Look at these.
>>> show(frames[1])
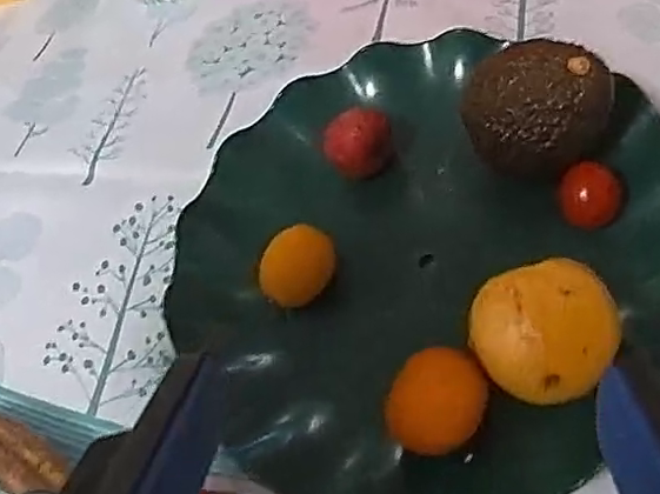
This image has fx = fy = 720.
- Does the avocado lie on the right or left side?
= right
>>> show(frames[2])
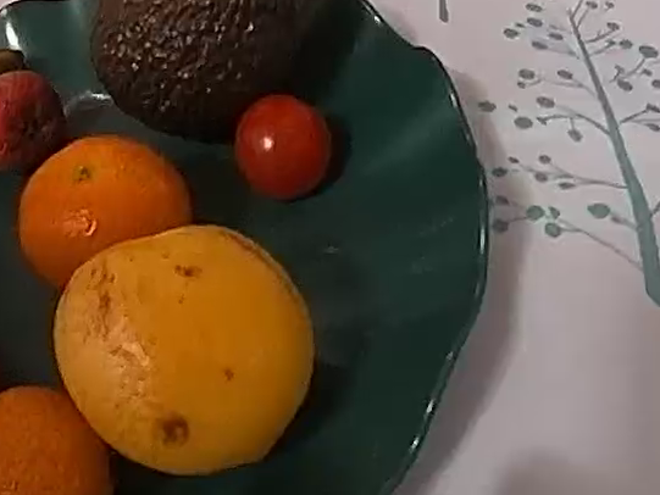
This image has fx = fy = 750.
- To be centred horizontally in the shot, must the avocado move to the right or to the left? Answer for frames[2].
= right
